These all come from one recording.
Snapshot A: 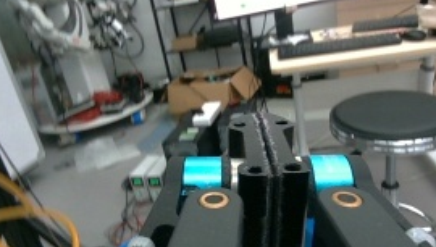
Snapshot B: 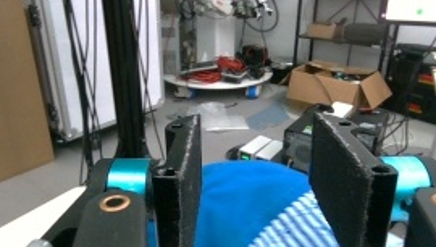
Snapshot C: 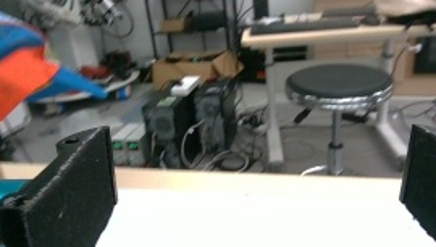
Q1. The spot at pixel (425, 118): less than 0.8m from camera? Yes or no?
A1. No.

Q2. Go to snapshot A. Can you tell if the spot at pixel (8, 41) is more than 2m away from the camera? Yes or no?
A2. Yes.

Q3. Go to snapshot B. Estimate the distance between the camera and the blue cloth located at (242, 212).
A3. Around 0.14m.

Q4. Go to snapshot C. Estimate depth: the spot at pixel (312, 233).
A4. Around 0.36m.

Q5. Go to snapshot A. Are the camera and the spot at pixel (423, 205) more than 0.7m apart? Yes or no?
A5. Yes.

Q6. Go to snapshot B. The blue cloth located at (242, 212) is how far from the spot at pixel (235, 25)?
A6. Around 3.05m.

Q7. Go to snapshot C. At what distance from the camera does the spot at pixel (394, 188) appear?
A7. Around 0.42m.

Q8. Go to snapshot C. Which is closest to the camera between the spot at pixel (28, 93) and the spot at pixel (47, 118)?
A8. The spot at pixel (28, 93).

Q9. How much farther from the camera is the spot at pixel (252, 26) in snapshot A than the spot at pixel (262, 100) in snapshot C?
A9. 0.42m.

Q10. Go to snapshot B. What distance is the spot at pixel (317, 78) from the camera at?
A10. Around 2.46m.

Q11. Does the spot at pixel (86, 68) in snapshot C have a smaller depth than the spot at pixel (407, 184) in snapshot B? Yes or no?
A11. No.

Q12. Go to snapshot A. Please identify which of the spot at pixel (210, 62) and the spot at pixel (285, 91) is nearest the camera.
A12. The spot at pixel (285, 91).

